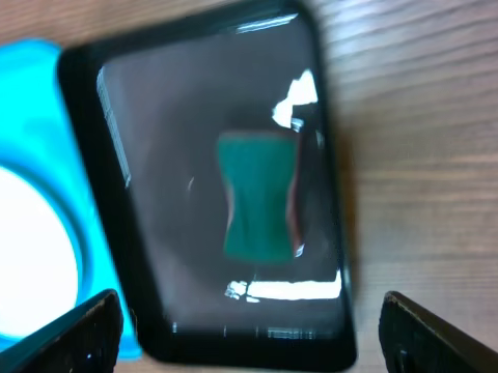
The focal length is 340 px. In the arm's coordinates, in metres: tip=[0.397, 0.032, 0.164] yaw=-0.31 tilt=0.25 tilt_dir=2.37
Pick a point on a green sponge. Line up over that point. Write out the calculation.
Green sponge: at (257, 155)
Spot straight below the gripper: (300, 164)
Offset right in the picture ~ -0.027 m
Offset up in the picture ~ 0.010 m
Picture right, in the arm's axes = (cos(yaw), sin(yaw)) = (cos(-0.31), sin(-0.31)) = (0.952, -0.305)
Picture up, in the arm's axes = (-sin(yaw), cos(yaw)) = (0.305, 0.952)
Move = offset right * picture right + offset up * picture up = -0.027 * (0.952, -0.305) + 0.010 * (0.305, 0.952) = (-0.023, 0.018) m
Target = tip + move = (0.397, 0.032) + (-0.023, 0.018) = (0.374, 0.050) m
Length of the move = sqrt((-0.023)**2 + 0.018**2) = 0.029 m
Lined up before the move (within 0.02 m)? 0.029 >= 0.02, so no
